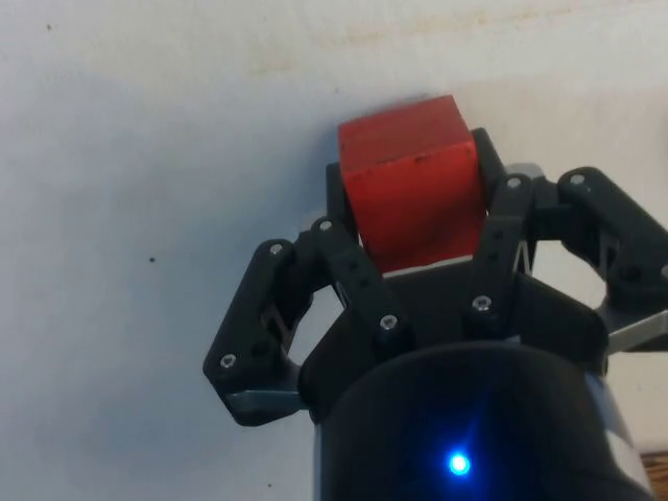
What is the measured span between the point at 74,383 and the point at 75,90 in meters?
0.172

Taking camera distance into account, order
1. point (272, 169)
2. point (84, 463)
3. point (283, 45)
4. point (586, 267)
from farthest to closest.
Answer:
1. point (84, 463)
2. point (586, 267)
3. point (272, 169)
4. point (283, 45)

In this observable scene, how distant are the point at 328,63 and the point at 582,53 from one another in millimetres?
108

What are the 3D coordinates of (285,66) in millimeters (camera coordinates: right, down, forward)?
(-21, -82, 268)

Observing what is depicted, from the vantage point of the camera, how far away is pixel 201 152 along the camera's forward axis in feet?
0.944

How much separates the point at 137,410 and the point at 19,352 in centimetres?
7.2

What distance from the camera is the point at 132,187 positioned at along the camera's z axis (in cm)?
29.5

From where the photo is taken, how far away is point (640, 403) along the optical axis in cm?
39.3

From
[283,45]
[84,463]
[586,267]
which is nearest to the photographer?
[283,45]

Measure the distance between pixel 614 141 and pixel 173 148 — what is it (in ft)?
0.660

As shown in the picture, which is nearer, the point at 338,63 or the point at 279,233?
the point at 338,63

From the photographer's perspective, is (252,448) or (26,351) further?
(252,448)

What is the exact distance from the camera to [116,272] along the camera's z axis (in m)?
0.321

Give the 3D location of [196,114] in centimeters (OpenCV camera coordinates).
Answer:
(-6.1, -6.4, 27.8)

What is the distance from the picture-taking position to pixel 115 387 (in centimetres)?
36.4

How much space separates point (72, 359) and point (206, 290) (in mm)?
88

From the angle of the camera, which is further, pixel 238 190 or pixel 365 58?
pixel 238 190

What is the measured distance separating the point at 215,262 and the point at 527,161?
15.9cm

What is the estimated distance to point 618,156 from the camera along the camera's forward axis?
0.299m

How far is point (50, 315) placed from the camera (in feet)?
1.095

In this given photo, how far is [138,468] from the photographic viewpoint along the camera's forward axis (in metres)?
0.401

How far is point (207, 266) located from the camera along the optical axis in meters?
0.322

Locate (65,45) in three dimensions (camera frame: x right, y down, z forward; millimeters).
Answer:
(-110, -88, 259)
